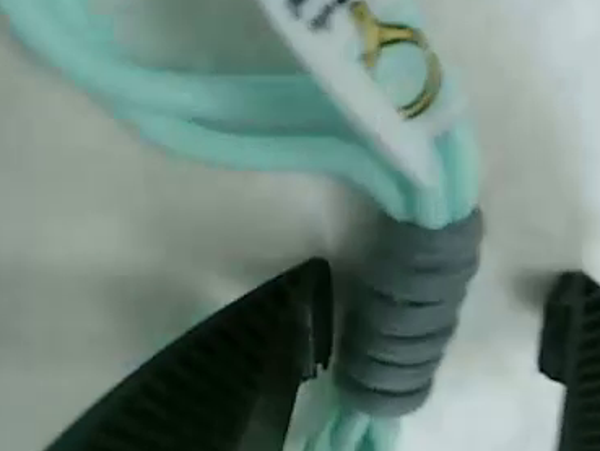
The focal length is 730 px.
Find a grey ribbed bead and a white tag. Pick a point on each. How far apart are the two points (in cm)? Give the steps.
Grey ribbed bead: at (405, 302), depth ≈ 12.6 cm
White tag: at (356, 25), depth ≈ 10.0 cm
Difference in the image plane ≈ 4.3 cm
Depth difference = 12.6 − 10.0 = 2.6 cm
Distance = √(difference in the image plane² + depth difference²) = √(4.3² + 2.6²) = 5.0 cm
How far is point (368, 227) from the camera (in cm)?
13.4
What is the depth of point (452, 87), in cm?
11.2
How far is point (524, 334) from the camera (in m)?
0.144
